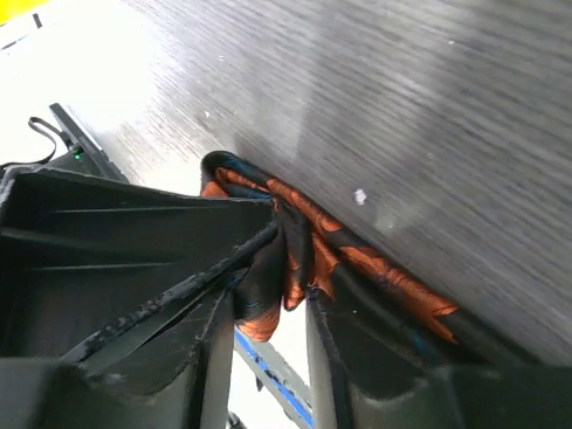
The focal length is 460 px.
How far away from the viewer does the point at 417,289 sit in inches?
4.63

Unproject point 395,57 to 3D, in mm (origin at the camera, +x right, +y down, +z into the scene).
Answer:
(21, -29, 87)

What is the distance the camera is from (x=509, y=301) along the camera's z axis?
96 millimetres

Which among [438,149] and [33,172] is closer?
[438,149]

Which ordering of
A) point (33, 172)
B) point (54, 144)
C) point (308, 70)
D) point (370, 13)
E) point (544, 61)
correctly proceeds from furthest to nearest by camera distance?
point (54, 144) > point (33, 172) > point (308, 70) > point (370, 13) > point (544, 61)

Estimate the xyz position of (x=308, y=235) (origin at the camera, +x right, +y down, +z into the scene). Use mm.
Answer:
(7, 7, 142)

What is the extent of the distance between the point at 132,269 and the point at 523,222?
102 millimetres

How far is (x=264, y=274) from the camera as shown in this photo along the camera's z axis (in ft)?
0.454

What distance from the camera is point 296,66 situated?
0.373 feet

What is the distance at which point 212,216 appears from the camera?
144mm

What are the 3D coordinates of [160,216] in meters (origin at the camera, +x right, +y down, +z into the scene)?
(-0.039, 0.001, 0.143)

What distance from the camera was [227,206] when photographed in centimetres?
14.7

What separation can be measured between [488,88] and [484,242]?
3.3 cm

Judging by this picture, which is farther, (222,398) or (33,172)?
(33,172)

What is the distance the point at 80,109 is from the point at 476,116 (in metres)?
0.397

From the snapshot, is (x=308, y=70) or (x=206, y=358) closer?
(x=206, y=358)

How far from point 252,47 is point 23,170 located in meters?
0.075

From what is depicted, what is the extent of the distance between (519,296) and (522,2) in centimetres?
5.6

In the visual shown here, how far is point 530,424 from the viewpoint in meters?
0.032

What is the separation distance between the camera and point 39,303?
0.406ft

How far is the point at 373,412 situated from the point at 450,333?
0.238 feet

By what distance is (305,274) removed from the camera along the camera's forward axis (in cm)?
14.0

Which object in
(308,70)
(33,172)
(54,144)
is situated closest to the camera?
(308,70)
